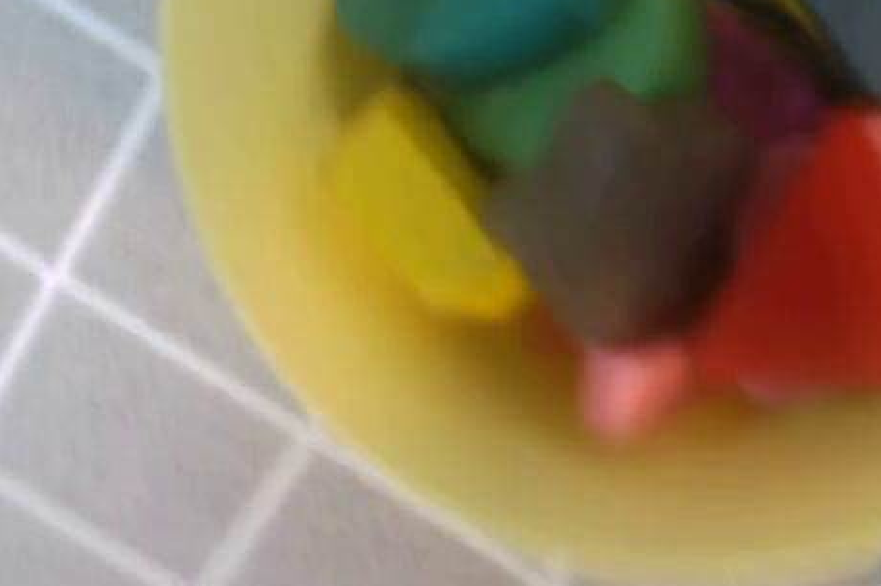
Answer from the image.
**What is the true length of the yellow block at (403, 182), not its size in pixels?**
~32 mm.

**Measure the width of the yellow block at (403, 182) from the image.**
~16 mm.

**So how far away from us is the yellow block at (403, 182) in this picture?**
~145 mm.

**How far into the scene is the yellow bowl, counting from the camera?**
~151 mm.

